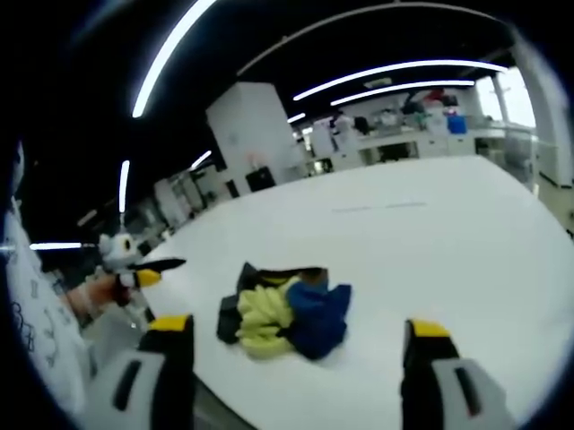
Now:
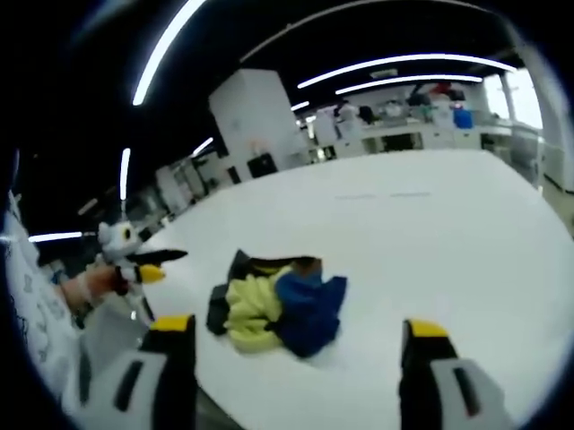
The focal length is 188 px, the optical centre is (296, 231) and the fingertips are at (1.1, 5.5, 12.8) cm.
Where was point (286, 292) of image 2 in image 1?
[296, 300]
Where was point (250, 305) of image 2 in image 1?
[262, 314]
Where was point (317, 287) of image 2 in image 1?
[324, 294]
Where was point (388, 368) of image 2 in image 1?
[390, 369]
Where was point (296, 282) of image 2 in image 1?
[305, 291]
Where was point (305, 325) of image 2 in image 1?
[314, 330]
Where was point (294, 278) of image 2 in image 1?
[303, 287]
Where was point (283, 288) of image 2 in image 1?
[294, 296]
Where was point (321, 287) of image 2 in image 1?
[328, 295]
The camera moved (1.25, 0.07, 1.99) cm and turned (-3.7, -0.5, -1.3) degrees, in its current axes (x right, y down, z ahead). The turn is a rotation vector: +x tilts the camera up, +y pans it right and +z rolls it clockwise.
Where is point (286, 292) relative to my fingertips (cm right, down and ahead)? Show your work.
Match in image 1: (296, 300)
Lens distortion: too large to triangulate
Estimated depth ≈ 21.1 cm
Right of the camera ≈ -1.1 cm
Down from the camera ≈ 7.1 cm
Offset = (right, down, depth) - fingertips = (-1.1, 7.1, 21.1) - (1.1, 5.5, 12.8) = (-2.2, 1.6, 8.3) cm
Between the fingers? no
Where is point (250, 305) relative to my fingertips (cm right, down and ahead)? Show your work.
Match in image 1: (262, 314)
Lens distortion: small
Corrected for the turn = (262, 314) rotated by (3.7, 0.5, 1.3) degrees = (263, 299)
Disparity in x = 263 - 250 = 13 px
Pixels from centre = 263 - 296 = -33 px
Depth = (focal length × move right - pixels from centre × move ahead) / disparity = (188 × 1.25 - (-33) × 1.99) / 13 = (235 - (-65.67)) / 13 = 300.67 / 13 = 23.1 cm
Right of the camera ≈ -6.1 cm
Down from the camera ≈ 10.0 cm
Offset = (right, down, depth) - fingertips = (-6.1, 10.0, 23.1) - (1.1, 5.5, 12.8) = (-7.2, 4.5, 10.3) cm
Between the fingers? no
